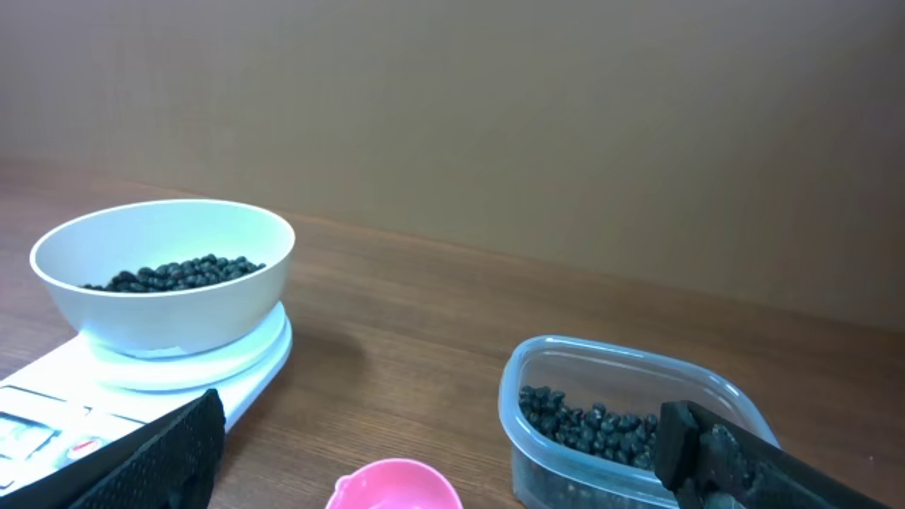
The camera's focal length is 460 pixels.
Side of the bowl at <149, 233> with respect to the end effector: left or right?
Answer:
Left.
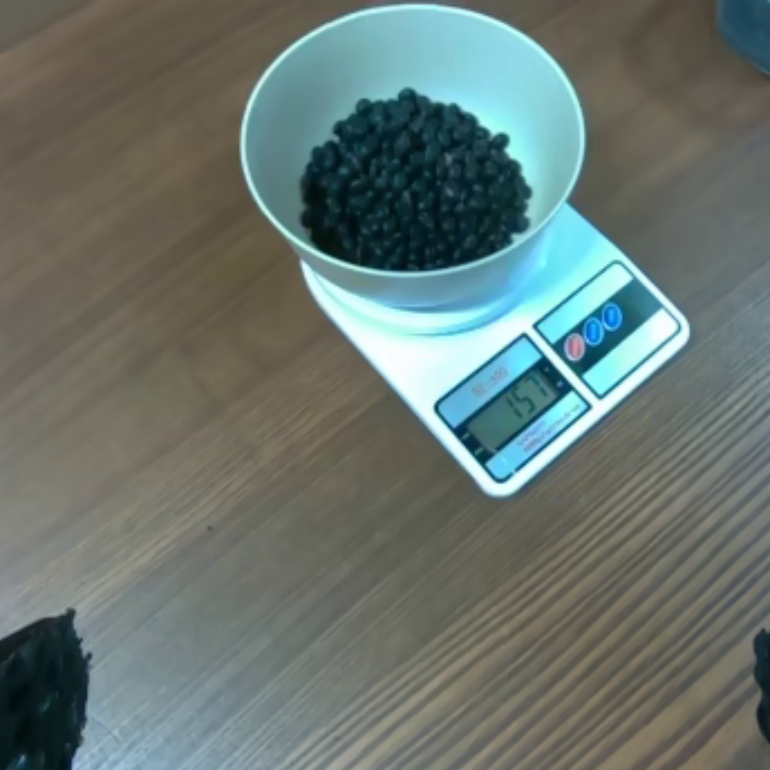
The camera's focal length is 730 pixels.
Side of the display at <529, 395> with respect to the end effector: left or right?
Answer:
Right.
